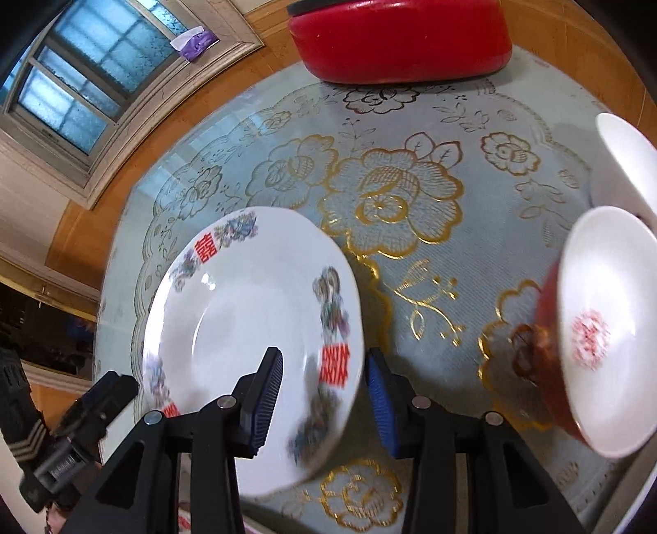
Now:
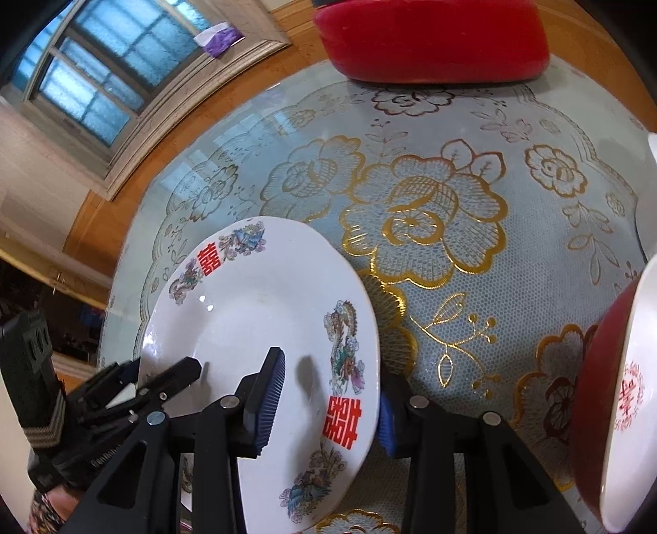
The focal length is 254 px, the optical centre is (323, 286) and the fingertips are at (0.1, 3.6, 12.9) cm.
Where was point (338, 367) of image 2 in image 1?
[328, 321]
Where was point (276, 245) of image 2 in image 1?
[267, 230]
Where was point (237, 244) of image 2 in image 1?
[232, 232]
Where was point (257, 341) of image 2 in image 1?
[253, 317]
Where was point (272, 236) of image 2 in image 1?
[264, 223]
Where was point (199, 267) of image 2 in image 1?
[197, 256]
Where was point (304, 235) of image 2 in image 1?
[292, 219]
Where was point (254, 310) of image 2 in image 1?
[250, 289]
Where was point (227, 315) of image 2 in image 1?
[226, 295]
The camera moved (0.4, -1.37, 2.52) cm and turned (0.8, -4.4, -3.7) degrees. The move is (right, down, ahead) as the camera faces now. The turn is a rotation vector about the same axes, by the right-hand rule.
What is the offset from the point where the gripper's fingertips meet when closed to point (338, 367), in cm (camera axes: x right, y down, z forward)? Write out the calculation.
Match in image 1: (328, 321)
Lens distortion: too large to triangulate
Depth ≈ 10.1 cm
Right of the camera = (x - centre x) · depth / focal length = (338 - 323) · 10.1 / 254 = 0.6 cm
Down from the camera = (y - centre y) · depth / focal length = (367 - 286) · 10.1 / 254 = 3.2 cm
Offset = (right, down, depth) - fingertips = (0.6, 3.2, 10.1) - (0.1, 3.6, 12.9) = (0.5, -0.4, -2.8) cm
Between the fingers? maybe
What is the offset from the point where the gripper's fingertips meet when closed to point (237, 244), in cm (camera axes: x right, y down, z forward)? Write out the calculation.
Match in image 1: (232, 232)
Lens distortion: too large to triangulate
Depth ≈ 16.0 cm
Right of the camera ≈ -5.7 cm
Down from the camera ≈ -2.8 cm
Offset = (right, down, depth) - fingertips = (-5.7, -2.8, 16.0) - (0.1, 3.6, 12.9) = (-5.8, -6.4, 3.1) cm
Between the fingers? no
